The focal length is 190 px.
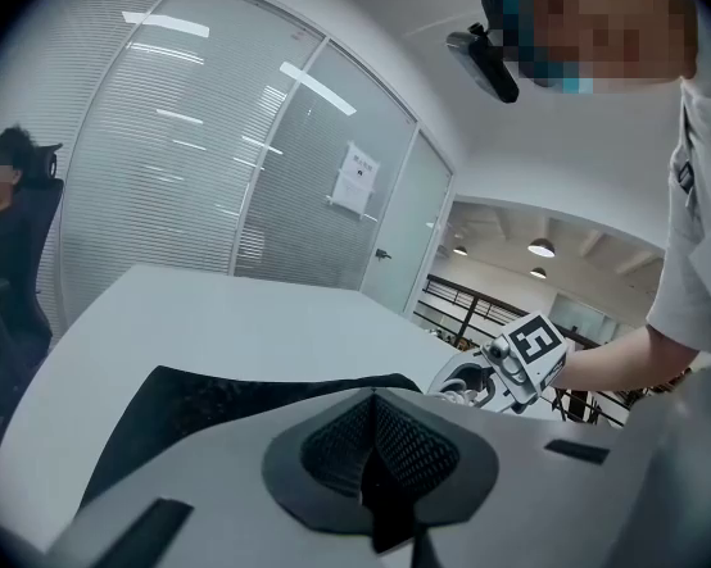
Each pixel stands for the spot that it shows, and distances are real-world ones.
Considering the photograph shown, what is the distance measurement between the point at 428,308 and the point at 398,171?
2.364 m

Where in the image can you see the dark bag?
(197, 394)

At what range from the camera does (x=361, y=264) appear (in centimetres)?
174.1

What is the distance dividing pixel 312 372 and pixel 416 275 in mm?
2269

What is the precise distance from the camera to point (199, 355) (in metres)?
0.271

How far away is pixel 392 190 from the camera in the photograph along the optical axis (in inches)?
65.21

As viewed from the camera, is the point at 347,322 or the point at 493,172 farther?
the point at 493,172

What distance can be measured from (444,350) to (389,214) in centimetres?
148.6

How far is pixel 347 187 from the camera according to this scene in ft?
4.589

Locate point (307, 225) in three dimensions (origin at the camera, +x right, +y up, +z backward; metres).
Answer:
(-0.339, 0.412, -1.327)

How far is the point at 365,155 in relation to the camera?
54.30 inches

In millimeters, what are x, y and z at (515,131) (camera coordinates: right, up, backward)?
(2086, 2125, -1724)

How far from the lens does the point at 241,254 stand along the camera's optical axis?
3.704 ft

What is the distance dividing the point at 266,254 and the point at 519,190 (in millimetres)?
2703

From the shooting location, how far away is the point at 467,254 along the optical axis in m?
4.308

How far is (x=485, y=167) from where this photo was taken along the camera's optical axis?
80.52 inches

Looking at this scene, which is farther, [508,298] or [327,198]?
[508,298]
